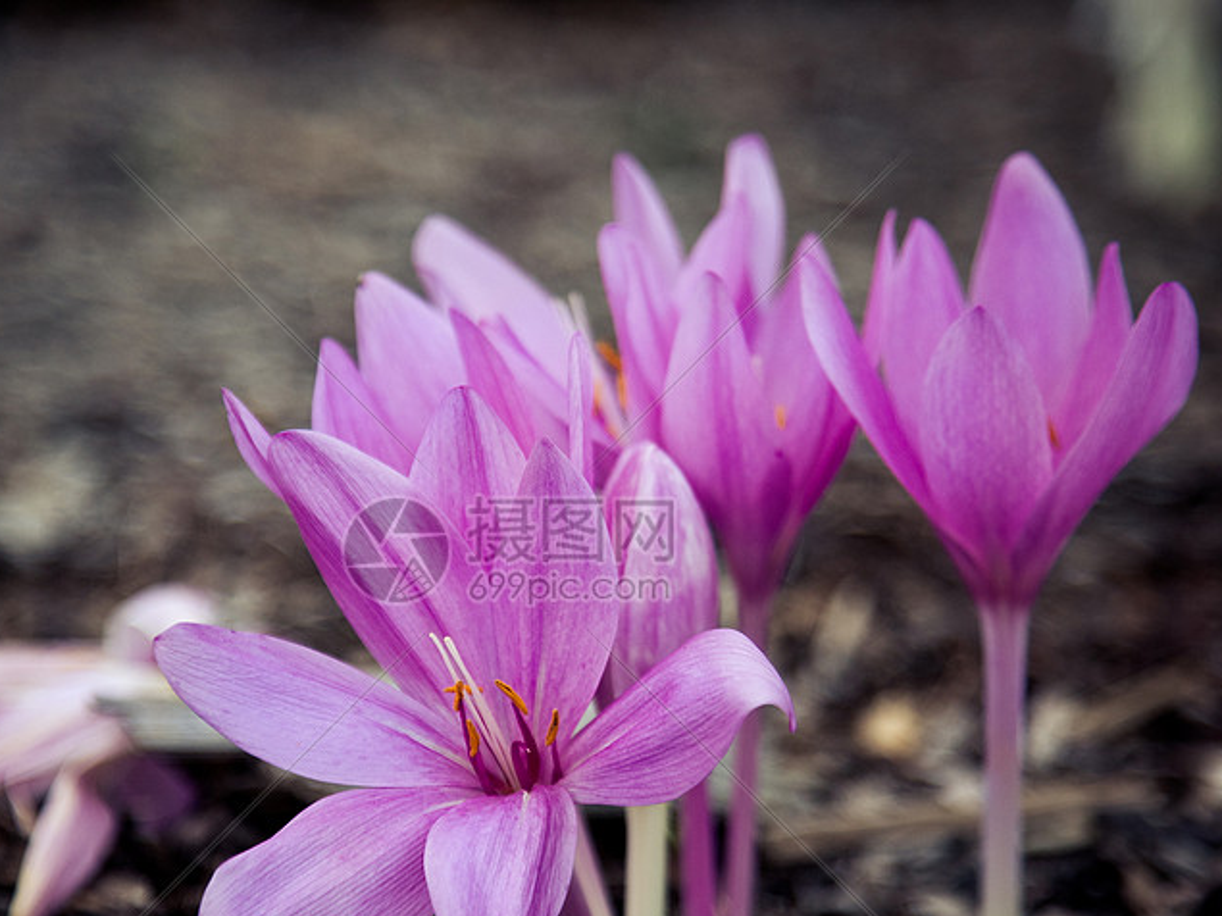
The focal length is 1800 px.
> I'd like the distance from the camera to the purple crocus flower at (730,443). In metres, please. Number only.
0.311
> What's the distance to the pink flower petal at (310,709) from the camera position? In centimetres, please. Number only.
28.8
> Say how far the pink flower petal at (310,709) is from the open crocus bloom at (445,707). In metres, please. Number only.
0.025
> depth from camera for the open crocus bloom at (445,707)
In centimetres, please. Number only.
30.0
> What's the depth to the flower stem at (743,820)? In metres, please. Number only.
0.340
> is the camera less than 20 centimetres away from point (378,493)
No.
